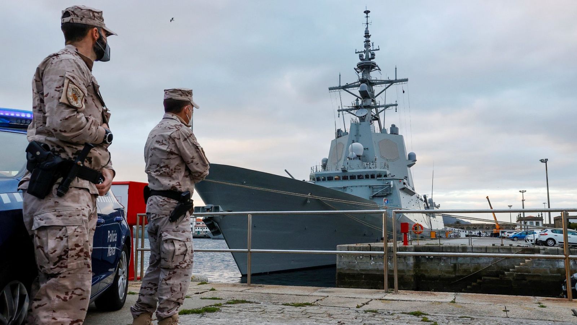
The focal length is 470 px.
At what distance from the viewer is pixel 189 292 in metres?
5.02

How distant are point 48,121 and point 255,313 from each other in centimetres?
241

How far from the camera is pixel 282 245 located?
15328mm

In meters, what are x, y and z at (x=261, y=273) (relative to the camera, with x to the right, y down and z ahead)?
(-0.88, 3.65, 15.29)

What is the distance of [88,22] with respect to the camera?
2.09m

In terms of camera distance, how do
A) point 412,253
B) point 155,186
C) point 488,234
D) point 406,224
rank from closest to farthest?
point 155,186 → point 412,253 → point 406,224 → point 488,234

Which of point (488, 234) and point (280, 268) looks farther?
point (488, 234)

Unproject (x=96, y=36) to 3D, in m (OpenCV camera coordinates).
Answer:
(-0.88, -0.58, 2.15)

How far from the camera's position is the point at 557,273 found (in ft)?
44.3

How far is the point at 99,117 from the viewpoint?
7.02 feet

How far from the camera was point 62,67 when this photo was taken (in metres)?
1.95

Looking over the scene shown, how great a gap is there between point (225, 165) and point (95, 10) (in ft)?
39.8

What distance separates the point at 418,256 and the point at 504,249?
135 inches

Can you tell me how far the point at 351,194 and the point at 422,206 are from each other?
9.76m

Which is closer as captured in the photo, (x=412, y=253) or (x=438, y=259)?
(x=412, y=253)

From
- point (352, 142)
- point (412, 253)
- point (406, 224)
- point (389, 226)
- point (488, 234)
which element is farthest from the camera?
point (488, 234)

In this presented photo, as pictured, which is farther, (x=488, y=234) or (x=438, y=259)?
(x=488, y=234)

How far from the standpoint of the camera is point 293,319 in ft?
11.4

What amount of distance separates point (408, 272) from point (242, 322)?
11.7 meters

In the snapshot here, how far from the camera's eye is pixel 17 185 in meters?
2.26

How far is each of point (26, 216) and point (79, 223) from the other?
0.73 feet

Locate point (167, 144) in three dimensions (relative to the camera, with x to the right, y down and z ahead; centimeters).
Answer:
(-73, -11, 281)

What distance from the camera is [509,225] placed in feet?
23.4
